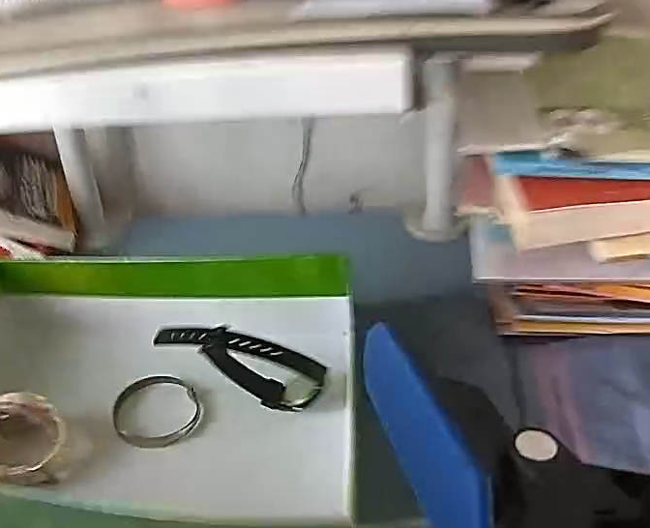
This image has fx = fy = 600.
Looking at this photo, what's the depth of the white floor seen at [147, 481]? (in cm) 33.7cm.
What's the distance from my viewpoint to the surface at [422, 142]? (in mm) 581mm.
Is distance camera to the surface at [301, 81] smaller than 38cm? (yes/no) Yes.
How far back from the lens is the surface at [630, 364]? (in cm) 38.3cm.
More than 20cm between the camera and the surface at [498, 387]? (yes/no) Yes.
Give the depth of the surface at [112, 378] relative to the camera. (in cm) 40.0cm.
